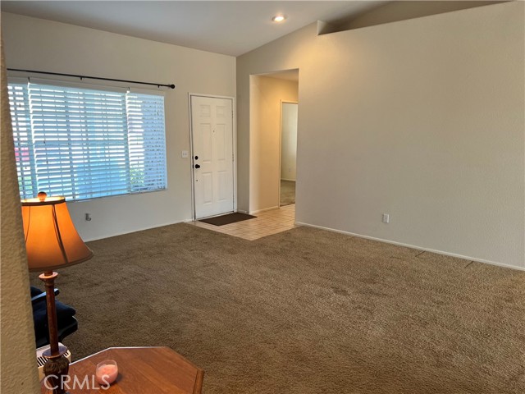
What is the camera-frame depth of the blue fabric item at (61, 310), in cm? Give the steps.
Opposite edges: (37, 288), (37, 340)
Physical size parallel to the image plane ≈ 30.3 cm
Apparent size = 340 − 288 = 52 px
Focal length ≈ 350 px
Depth = focal length × physical size / apparent size = 350 × 30.3 / 52 = 203.9 cm
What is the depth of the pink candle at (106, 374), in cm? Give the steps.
Opposite edges: (107, 360), (107, 386)
Physical size parallel to the image plane ≈ 10.0 cm
Apparent size = 386 − 360 = 26 px
Depth = focal length × physical size / apparent size = 350 × 10.0 / 26 = 134.6 cm
